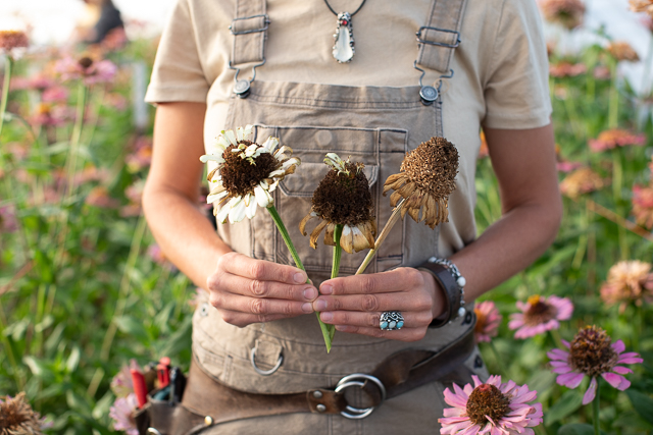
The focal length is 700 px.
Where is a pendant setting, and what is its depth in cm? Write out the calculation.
Pixel: (344, 39)
Edge pixels: (343, 62), (344, 12)
Size in the image = √((344 − 343)² + (62 − 12)²) = 50 px
Actual size ≈ 4.9 cm
Depth = focal length × actual size / size in the image = 700 × 4.9 / 50 = 68.6 cm
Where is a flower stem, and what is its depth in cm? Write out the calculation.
Pixel: (299, 266)
Edge pixels: (272, 206), (330, 350)
Size in the image = √((330 − 272)² + (350 − 206)²) = 155 px
Actual size ≈ 12.9 cm
Depth = focal length × actual size / size in the image = 700 × 12.9 / 155 = 58.3 cm
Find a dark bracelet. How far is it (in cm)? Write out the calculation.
Pixel: (448, 290)
Edge pixels: (434, 257), (453, 319)
Size in the image = √((453 − 434)² + (319 − 257)²) = 65 px
Actual size ≈ 6.1 cm
Depth = focal length × actual size / size in the image = 700 × 6.1 / 65 = 65.7 cm
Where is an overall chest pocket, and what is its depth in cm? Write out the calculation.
Pixel: (309, 177)
Edge pixels: (287, 263), (368, 128)
Size in the image = √((368 − 287)² + (263 − 128)²) = 157 px
Actual size ≈ 14.9 cm
Depth = focal length × actual size / size in the image = 700 × 14.9 / 157 = 66.4 cm
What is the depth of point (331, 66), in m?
0.686
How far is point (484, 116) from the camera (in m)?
0.726
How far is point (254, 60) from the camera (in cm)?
69.2
